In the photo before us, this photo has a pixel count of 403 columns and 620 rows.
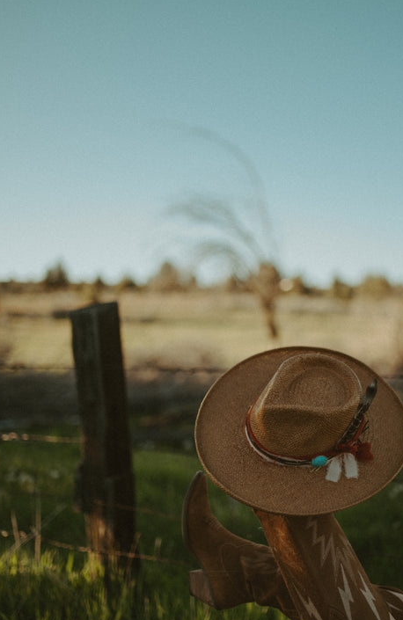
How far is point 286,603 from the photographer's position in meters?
1.64

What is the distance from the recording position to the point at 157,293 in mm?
18393

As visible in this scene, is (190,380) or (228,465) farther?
(190,380)

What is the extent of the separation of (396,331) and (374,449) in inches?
330

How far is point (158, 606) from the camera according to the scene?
2.07 meters

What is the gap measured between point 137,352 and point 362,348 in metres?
4.98

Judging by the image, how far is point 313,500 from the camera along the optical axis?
1367 millimetres

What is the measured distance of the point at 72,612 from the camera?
215 cm

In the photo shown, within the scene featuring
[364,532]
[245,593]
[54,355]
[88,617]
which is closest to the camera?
[245,593]

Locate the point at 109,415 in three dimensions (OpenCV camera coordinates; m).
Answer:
(-0.43, 0.50, 2.33)

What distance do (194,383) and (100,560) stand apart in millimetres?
6769

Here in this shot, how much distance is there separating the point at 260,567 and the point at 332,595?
371 millimetres

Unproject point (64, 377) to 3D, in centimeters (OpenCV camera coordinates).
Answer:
(-248, 123, 908)

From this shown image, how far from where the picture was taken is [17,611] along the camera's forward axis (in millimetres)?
2122

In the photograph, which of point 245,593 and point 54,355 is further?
point 54,355

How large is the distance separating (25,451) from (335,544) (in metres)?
4.98

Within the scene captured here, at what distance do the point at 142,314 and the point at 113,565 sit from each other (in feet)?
44.9

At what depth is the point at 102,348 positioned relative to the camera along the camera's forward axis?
2298mm

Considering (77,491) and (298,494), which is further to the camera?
(77,491)

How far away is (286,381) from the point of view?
1.43 metres

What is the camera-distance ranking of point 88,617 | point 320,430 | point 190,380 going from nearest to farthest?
point 320,430 < point 88,617 < point 190,380

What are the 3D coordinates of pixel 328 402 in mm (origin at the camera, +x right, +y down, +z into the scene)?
(353, 257, 1371)

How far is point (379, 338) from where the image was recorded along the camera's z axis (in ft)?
31.6
